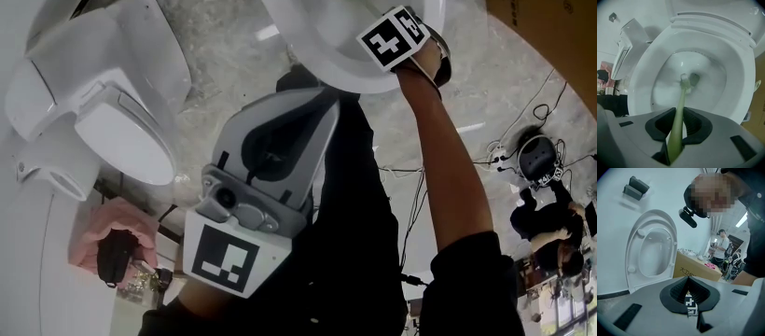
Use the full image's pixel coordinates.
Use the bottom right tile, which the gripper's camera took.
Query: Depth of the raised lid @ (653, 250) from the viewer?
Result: The camera is 0.353 metres from the raised lid @ (653, 250).
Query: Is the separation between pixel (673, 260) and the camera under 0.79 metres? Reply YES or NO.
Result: YES
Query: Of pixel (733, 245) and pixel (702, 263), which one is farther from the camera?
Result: That would be pixel (733, 245).
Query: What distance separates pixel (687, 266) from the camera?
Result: About 0.812 metres from the camera.
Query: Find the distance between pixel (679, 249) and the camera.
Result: It's 1.045 metres away.
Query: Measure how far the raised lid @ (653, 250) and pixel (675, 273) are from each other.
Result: About 0.704 metres apart.
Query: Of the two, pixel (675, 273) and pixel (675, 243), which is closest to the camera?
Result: Pixel (675, 243).
